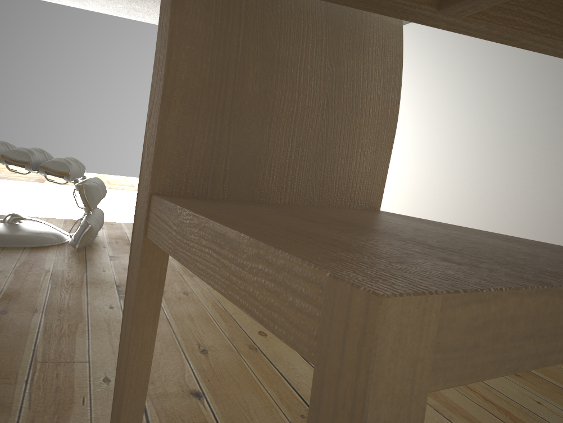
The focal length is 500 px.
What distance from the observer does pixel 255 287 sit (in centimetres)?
32

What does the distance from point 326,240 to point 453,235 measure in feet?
0.67

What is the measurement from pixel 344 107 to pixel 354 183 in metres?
0.11

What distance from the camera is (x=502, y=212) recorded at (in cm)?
464

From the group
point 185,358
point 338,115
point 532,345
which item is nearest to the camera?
point 532,345

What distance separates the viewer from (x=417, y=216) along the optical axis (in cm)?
580

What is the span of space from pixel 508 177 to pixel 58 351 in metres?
4.37

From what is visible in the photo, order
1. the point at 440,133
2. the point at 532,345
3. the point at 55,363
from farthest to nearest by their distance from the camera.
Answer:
the point at 440,133
the point at 55,363
the point at 532,345

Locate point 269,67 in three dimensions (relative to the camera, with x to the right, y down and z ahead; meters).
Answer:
(-0.01, -0.17, 0.60)

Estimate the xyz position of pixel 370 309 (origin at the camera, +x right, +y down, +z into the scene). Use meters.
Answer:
(0.04, 0.04, 0.22)

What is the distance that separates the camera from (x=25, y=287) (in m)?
1.60

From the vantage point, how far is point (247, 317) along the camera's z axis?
62.0 inches

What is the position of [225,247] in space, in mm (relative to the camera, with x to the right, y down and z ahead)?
(-41, 26, 365)

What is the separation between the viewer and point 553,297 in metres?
0.29

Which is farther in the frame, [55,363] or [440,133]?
[440,133]

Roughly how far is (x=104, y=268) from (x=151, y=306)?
1492mm

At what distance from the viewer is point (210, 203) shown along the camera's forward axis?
0.53 meters

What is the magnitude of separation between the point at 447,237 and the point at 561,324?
0.19m

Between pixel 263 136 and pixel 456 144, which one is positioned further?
pixel 456 144

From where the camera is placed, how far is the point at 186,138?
562 millimetres

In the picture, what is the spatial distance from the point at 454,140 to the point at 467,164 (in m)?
0.34

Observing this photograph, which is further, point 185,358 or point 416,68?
point 416,68

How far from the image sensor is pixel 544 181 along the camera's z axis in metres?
4.24
